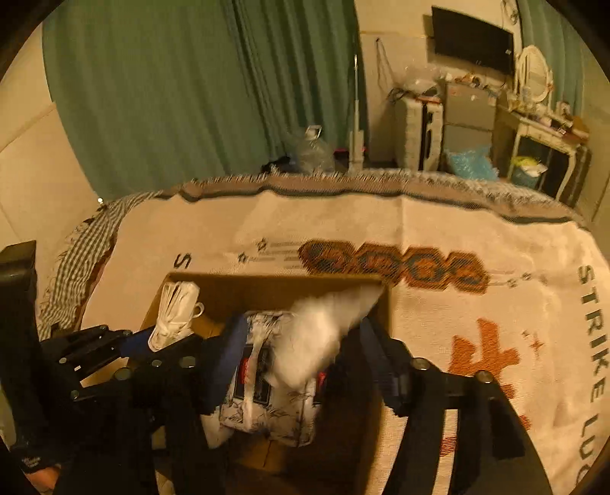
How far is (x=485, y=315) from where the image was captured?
0.710 feet

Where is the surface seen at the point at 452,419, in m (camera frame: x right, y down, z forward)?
(0.150, 0.166, 0.157)

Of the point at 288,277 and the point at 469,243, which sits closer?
the point at 288,277

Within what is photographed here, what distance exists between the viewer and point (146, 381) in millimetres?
62

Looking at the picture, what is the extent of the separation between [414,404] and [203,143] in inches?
57.11

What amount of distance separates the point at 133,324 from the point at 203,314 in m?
0.162

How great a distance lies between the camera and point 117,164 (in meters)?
0.676

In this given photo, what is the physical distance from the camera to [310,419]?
143 mm

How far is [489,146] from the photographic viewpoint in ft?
3.634

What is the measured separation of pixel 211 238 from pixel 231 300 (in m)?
0.189

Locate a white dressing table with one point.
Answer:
[541,130]

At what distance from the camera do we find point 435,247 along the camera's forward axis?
28.8cm

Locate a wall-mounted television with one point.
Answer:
(473,42)

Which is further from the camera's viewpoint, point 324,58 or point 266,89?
point 266,89

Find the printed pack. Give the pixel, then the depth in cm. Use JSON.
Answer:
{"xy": [275, 396], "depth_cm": 15.2}

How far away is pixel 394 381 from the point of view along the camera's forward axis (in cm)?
7.4

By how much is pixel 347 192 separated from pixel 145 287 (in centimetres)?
38.8

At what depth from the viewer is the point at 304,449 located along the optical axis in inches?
6.66

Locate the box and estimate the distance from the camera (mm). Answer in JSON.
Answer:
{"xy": [275, 289], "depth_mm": 194}

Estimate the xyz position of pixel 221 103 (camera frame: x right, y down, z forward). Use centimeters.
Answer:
(-54.1, -99.2, 123.2)

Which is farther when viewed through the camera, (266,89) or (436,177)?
(266,89)
